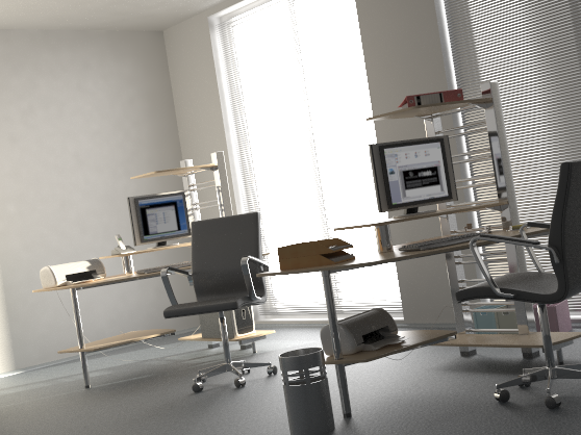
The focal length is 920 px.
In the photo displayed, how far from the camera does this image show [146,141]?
9.06 meters

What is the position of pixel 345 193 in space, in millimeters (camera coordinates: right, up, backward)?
(460, 205, -7718)

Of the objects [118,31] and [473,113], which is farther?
[118,31]

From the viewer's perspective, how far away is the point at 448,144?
17.0 ft

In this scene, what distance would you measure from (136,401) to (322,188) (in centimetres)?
267

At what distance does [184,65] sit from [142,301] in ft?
7.60

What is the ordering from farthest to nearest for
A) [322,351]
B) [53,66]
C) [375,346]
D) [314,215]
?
1. [53,66]
2. [314,215]
3. [375,346]
4. [322,351]

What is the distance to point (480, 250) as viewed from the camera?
650 cm

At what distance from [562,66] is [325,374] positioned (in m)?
2.77

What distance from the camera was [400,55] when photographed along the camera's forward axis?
266 inches

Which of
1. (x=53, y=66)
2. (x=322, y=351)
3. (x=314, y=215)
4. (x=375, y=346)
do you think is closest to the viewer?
(x=322, y=351)

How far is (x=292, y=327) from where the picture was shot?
26.8 ft

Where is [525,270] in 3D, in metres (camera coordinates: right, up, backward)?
(1.32, -0.30, -5.12)

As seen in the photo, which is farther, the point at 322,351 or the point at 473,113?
the point at 473,113

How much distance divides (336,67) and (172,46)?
226 cm

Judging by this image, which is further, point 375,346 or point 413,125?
point 413,125

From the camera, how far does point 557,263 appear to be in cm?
389

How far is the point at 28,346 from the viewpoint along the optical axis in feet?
26.9

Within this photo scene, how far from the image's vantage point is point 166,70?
365 inches

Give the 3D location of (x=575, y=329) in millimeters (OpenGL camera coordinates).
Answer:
(1808, -712, -5780)

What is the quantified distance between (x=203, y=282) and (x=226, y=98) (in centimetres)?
298

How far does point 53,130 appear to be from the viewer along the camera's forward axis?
8.50 metres

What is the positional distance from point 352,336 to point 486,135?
241cm
